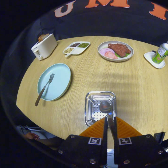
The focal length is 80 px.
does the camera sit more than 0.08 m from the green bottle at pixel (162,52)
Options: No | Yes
Yes
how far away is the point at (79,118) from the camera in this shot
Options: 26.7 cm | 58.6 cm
26.7 cm
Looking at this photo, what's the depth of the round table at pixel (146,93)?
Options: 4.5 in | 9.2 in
9.2 in
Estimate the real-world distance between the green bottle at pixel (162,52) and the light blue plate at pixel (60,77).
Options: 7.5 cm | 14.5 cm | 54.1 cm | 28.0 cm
54.1 cm
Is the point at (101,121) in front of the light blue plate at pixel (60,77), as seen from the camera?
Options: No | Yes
Yes
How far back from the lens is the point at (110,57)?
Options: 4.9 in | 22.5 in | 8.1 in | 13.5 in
13.5 in
